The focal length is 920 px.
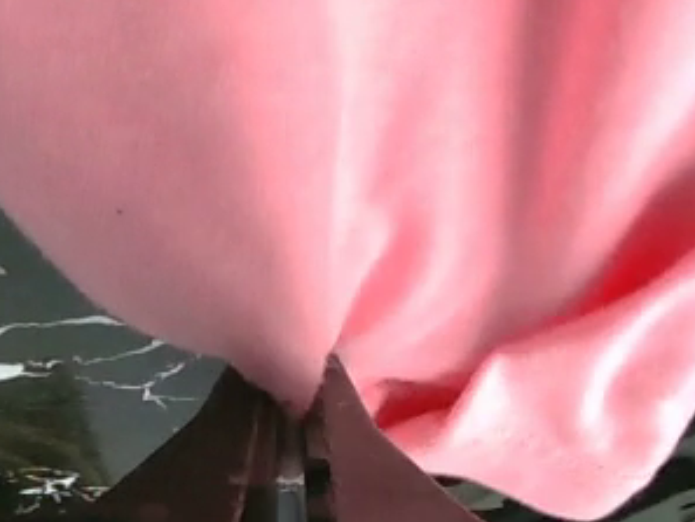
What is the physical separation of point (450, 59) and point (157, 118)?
3.6 cm

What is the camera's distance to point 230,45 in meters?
0.097

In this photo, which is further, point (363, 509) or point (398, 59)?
point (398, 59)

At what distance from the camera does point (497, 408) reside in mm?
161

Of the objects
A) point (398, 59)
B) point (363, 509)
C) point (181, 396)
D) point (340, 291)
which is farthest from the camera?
point (181, 396)

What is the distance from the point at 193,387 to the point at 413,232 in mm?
60

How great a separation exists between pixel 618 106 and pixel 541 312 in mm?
41

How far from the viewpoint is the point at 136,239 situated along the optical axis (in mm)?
112

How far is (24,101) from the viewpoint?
0.097 meters

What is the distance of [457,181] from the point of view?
125 mm

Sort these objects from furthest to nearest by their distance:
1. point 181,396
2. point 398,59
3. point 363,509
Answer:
1. point 181,396
2. point 398,59
3. point 363,509

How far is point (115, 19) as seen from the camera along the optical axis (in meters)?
0.092

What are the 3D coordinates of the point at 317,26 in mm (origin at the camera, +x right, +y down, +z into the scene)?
(-3, -26, 99)

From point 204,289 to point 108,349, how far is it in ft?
0.130

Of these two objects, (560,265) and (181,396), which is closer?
(560,265)

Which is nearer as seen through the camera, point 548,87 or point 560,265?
point 548,87

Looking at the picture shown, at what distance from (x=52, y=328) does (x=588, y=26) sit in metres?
0.090

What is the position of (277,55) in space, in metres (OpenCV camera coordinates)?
(-0.008, -0.023, 0.100)

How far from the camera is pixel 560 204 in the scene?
0.429 feet

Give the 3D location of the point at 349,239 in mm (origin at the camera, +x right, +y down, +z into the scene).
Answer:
(0, -3, 126)

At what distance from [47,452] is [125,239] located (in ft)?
0.267

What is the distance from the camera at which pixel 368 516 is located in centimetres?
8.1

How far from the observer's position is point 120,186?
10.6cm
